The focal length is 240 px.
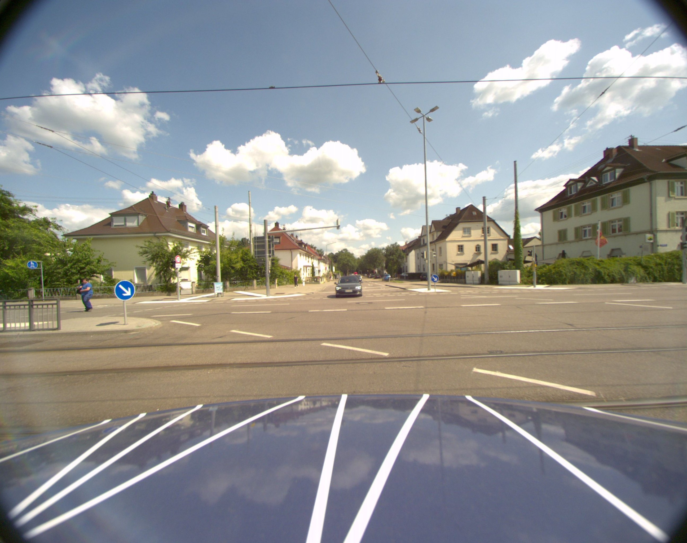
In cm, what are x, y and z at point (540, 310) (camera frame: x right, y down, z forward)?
(680, 125, 838)

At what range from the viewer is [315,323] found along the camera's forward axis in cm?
788

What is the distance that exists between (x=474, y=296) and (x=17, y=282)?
33635 mm

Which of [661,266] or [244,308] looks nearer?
[244,308]

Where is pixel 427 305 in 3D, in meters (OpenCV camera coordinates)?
(3.54, 1.34, 10.30)

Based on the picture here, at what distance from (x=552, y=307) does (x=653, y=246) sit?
27755 millimetres

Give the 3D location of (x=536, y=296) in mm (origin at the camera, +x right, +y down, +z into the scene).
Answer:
(9673, 1146, 12182)

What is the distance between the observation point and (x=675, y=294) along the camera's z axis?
1131 cm

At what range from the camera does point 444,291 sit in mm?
17507

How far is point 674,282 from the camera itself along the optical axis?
18116 mm

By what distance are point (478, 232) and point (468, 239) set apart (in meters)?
2.04

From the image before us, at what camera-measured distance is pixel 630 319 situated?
675cm

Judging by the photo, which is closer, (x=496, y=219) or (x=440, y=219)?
(x=496, y=219)

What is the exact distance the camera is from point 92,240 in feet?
72.5

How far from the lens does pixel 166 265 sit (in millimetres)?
22444

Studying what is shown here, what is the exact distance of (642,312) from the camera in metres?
7.53

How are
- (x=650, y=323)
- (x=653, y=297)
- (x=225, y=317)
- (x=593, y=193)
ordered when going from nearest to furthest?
(x=650, y=323) → (x=225, y=317) → (x=653, y=297) → (x=593, y=193)

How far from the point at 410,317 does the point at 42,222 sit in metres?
37.7

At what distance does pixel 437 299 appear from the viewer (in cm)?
1253

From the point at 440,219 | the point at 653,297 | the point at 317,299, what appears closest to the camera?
the point at 653,297

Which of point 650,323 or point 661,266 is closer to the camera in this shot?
point 650,323

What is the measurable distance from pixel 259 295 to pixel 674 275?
3425 centimetres

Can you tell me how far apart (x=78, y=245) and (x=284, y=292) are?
18.1 meters
